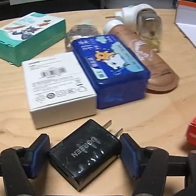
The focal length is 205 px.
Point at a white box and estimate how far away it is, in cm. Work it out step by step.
Position in the image: (58, 87)
Edges: (26, 96), (88, 81)
Apparent span = √((88 − 26)² + (96 − 81)²) = 64 px
Physical span ≈ 5.6 cm
Distance = focal length × physical span / apparent span = 205 × 5.6 / 64 = 17.9 cm
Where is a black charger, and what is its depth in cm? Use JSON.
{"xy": [86, 156], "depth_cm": 13.2}
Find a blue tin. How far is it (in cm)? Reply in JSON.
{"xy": [110, 70], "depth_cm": 18.6}
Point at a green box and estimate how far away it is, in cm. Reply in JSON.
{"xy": [27, 37], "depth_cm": 24.1}
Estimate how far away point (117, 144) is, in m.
0.139
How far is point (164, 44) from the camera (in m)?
0.293
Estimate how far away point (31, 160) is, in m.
0.103
